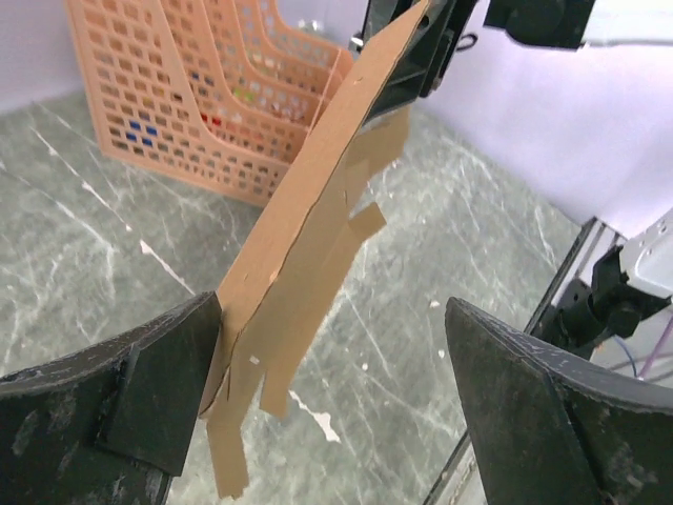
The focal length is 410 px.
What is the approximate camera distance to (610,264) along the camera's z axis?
506 mm

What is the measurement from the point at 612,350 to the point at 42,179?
0.81 metres

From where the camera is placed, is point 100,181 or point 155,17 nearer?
point 155,17

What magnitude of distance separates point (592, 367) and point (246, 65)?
61.3 centimetres

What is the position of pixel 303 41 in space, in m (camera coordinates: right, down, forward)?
(-0.055, -0.368, 0.704)

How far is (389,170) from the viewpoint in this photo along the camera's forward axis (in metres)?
0.69

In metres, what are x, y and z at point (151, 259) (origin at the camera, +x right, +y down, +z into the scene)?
(-0.217, 0.005, 0.485)

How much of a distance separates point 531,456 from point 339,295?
17.31 inches

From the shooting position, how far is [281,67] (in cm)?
66.4

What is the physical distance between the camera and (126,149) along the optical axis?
54.2 cm

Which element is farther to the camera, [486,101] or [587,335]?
[486,101]

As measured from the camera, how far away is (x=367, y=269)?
0.56 metres

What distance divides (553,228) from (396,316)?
15.13 inches

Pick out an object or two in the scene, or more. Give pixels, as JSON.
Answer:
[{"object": "sheet", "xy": [315, 200]}]

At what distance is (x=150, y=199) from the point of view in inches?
20.94

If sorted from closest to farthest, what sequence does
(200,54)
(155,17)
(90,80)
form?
(155,17) → (90,80) → (200,54)

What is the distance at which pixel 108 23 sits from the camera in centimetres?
40.4

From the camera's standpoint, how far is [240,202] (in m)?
0.57
